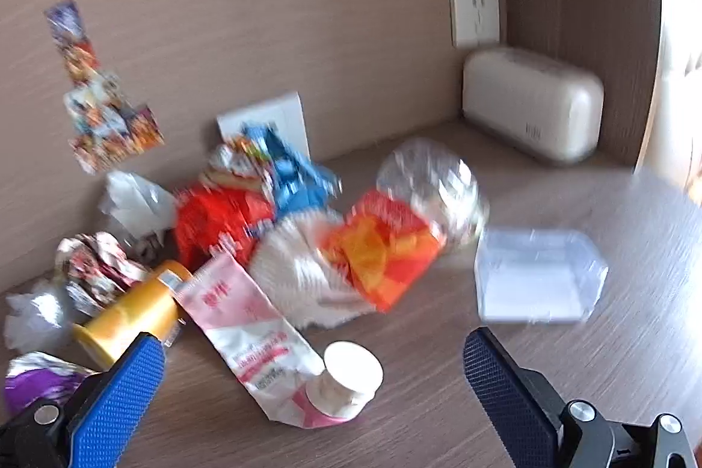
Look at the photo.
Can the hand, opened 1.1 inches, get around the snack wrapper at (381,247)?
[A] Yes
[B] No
B
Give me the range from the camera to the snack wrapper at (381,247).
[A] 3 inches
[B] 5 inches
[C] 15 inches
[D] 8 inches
D
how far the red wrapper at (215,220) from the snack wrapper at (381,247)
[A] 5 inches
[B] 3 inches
A
